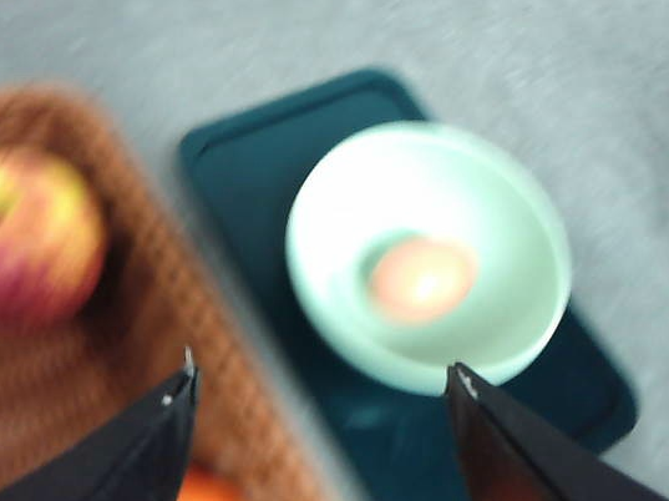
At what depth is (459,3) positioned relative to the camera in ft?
1.438

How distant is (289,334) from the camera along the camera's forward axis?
301mm

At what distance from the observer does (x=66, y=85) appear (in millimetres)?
339

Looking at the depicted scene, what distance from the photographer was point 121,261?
0.261 metres

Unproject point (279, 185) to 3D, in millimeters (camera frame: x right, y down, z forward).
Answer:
(-33, -39, 337)

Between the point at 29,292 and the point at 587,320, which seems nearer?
the point at 29,292

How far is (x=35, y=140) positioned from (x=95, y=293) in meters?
0.078

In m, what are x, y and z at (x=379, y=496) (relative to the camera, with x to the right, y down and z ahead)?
(0.022, 0.119, 0.276)

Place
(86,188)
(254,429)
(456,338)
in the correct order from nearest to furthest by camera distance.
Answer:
(254,429)
(86,188)
(456,338)

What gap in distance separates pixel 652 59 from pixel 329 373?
37.1 cm

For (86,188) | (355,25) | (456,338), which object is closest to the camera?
(86,188)

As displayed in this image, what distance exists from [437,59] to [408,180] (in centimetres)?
13.4

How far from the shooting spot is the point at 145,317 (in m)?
0.257

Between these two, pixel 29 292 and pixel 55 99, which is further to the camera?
pixel 55 99

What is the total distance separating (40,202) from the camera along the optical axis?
223 millimetres

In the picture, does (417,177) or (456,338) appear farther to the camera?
(417,177)

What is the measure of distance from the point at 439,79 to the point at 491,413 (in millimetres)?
338

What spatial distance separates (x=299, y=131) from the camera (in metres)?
0.355

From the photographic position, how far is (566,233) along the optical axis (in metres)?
0.369

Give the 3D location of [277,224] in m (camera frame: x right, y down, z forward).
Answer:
(-0.033, -0.015, 0.326)

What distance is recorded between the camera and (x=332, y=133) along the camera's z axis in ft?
1.182

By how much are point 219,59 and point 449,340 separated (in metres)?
0.231

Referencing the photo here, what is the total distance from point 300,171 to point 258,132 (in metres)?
0.036
